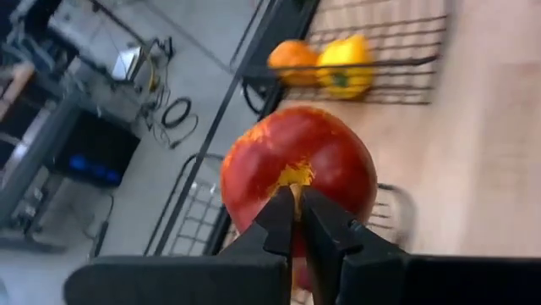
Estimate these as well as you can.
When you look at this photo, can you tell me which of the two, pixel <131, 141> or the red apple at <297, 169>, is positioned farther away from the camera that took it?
pixel <131, 141>
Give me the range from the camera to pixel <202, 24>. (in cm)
271.7cm
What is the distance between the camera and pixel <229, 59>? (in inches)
87.1in
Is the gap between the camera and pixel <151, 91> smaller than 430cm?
yes
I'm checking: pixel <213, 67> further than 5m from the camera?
no
